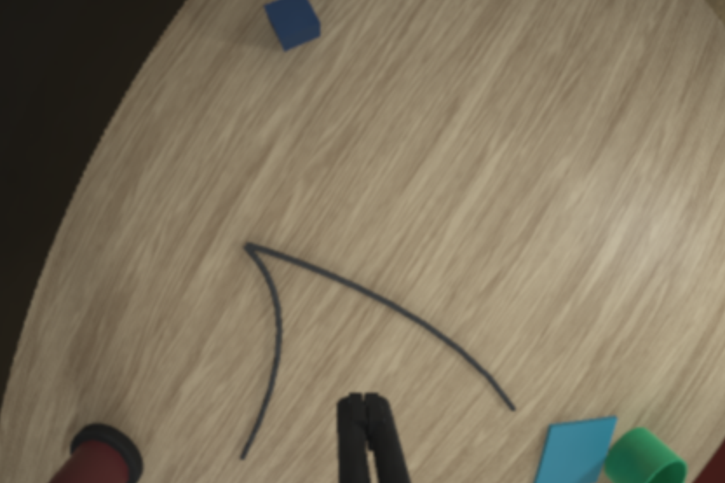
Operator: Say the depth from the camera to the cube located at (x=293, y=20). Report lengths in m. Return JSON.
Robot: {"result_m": 0.305}
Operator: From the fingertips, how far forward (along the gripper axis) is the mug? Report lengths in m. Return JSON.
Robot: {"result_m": 0.164}
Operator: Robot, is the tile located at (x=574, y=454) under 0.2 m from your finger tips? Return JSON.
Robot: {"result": false}
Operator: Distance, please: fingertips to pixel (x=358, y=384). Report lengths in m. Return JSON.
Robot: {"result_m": 0.239}
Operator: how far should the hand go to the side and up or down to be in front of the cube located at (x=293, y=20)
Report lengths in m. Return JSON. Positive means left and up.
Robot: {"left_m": 0.042, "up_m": 0.230}
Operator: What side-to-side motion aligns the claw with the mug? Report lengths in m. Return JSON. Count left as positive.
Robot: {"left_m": -0.346}
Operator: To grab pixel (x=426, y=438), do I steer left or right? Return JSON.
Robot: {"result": "right"}
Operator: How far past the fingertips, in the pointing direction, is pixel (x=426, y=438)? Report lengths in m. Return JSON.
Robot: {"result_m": 0.219}
